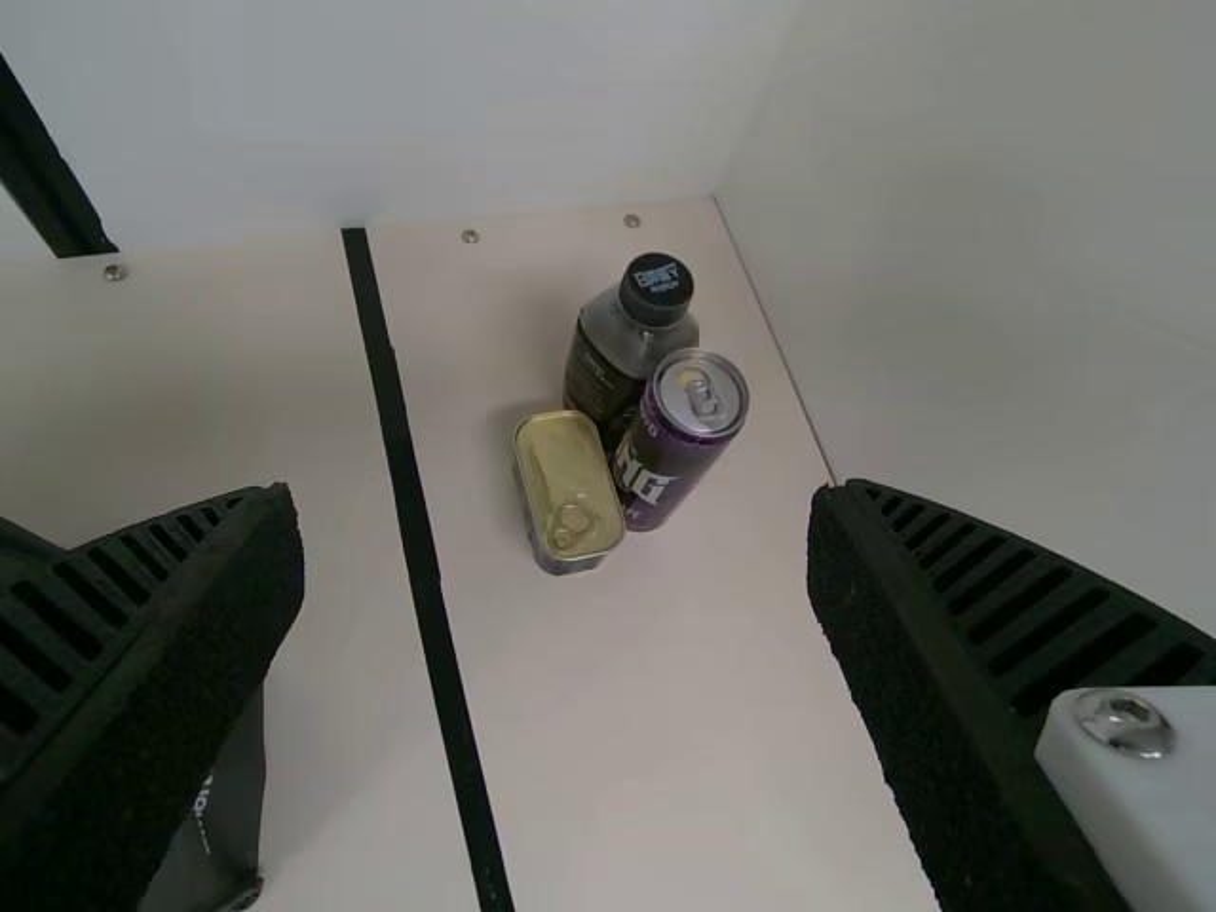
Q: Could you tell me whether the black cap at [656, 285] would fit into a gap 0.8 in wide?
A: no
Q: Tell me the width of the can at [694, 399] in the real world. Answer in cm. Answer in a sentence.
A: The estimated width of the can at [694, 399] is 5.1 cm.
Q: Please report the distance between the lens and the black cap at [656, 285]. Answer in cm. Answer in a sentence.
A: The camera is separated from the black cap at [656, 285] by 41.0 cm.
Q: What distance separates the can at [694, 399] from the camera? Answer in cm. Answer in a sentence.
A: The range from the camera to the can at [694, 399] is 40.1 cm.
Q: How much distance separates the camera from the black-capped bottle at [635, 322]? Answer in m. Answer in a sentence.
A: The black-capped bottle at [635, 322] lies at roughly 0.421 m from the camera.
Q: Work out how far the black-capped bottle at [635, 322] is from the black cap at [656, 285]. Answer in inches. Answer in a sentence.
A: The vector from the black-capped bottle at [635, 322] to the black cap at [656, 285] has a length of 0.9 in.
